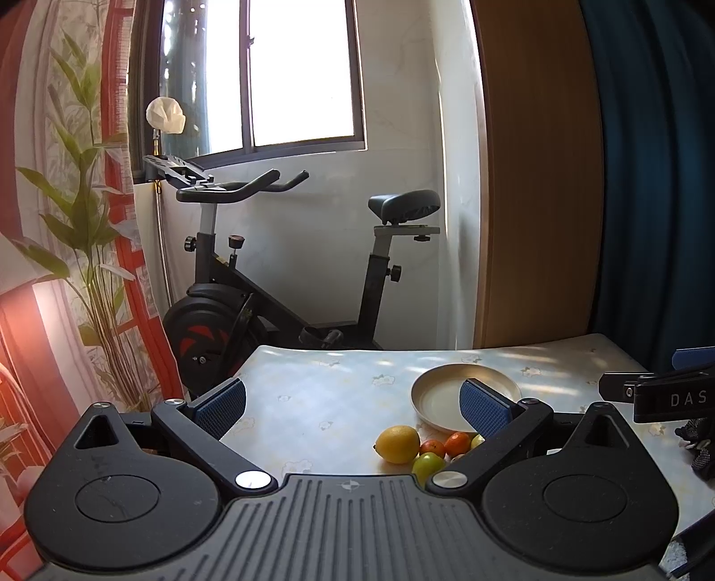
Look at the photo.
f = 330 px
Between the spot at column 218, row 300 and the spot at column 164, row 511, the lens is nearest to the spot at column 164, row 511.
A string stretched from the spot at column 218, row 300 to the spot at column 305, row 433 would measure 72.9 centimeters.
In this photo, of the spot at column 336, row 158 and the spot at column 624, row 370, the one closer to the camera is the spot at column 624, row 370.
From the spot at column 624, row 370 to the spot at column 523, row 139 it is 54.6 centimeters.
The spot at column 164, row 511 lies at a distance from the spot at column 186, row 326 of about 123.4 centimeters.
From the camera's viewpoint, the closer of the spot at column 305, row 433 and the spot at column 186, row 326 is the spot at column 305, row 433.
